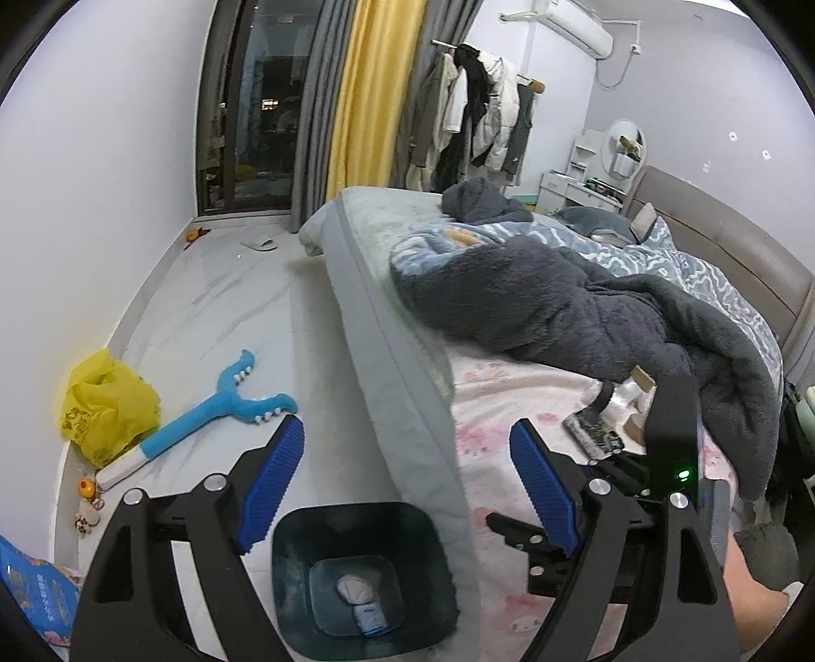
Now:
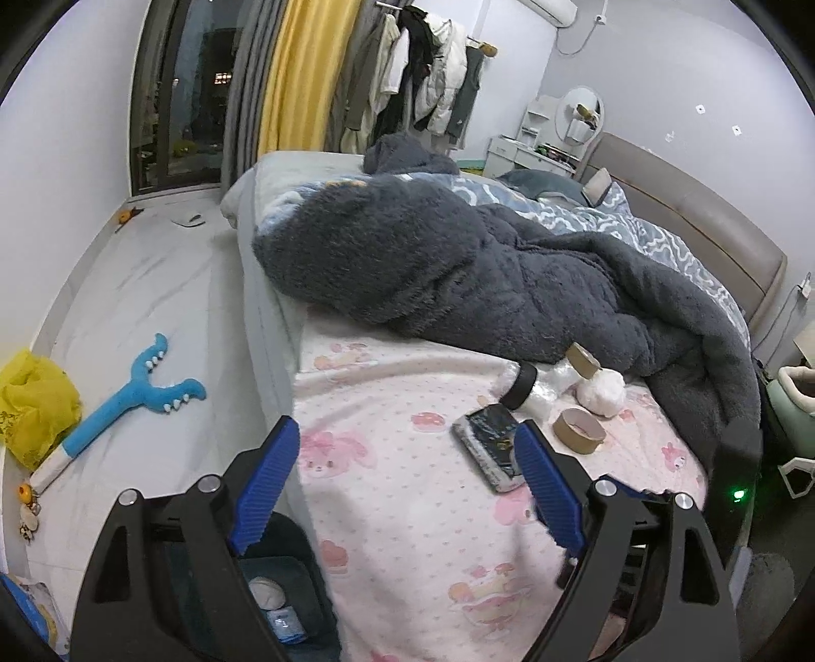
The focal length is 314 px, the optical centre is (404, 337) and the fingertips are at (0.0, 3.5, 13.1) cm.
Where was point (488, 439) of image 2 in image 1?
[588, 429]
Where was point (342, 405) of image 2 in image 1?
[490, 407]
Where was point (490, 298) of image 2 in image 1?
[580, 332]
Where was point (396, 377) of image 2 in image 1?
[522, 388]
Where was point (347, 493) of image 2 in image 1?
[500, 467]
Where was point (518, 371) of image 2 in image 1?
[601, 385]
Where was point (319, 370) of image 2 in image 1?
[468, 382]
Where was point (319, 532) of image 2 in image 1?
[472, 503]
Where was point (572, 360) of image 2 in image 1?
[636, 378]
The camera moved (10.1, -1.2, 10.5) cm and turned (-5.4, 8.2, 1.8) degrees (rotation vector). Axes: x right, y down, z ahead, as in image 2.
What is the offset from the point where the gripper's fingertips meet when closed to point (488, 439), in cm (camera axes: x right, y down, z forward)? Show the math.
Match in image 1: (588, 429)
Lens distortion: too large to triangulate
Estimated depth ≈ 23.6 cm
Right of the camera ≈ 6.8 cm
Down from the camera ≈ 8.2 cm
Offset = (right, down, depth) - fingertips = (6.8, 8.2, 23.6) - (0.0, 3.5, 13.1) = (6.8, 4.7, 10.5) cm
Is that point where the fingertips would close? no
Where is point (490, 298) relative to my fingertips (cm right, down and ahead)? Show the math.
Match in image 1: (580, 332)
Lens distortion: too large to triangulate
Estimated depth ≈ 33.0 cm
Right of the camera ≈ 9.3 cm
Down from the camera ≈ -4.2 cm
Offset = (right, down, depth) - fingertips = (9.3, -4.2, 33.0) - (0.0, 3.5, 13.1) = (9.3, -7.7, 19.9) cm
Is that point where the fingertips would close? no
